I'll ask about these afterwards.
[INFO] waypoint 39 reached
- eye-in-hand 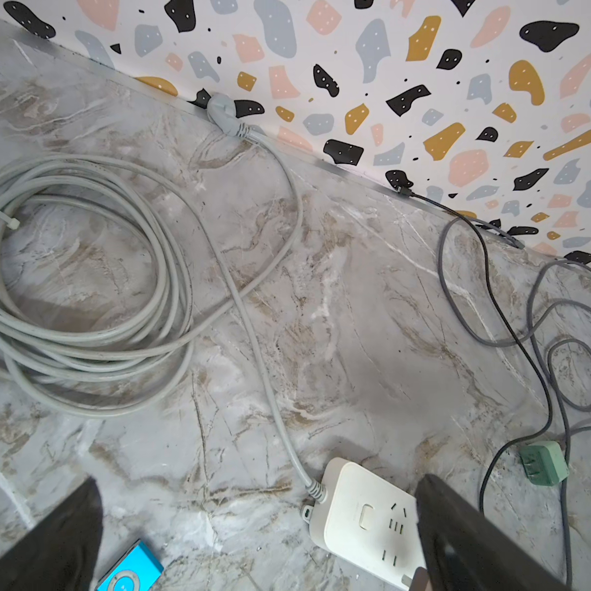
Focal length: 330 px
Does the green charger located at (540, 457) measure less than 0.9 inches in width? no
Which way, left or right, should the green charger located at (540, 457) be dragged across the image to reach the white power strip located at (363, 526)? left
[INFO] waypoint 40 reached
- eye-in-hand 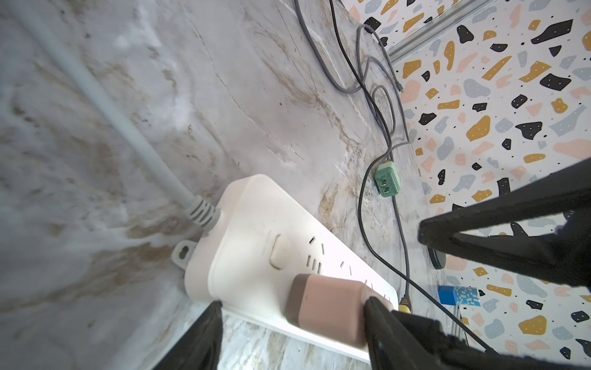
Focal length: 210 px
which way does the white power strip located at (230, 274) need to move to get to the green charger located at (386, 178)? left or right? right
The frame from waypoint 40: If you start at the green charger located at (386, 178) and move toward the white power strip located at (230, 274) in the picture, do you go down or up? down
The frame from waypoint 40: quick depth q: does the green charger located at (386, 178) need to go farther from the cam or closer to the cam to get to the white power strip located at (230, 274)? closer
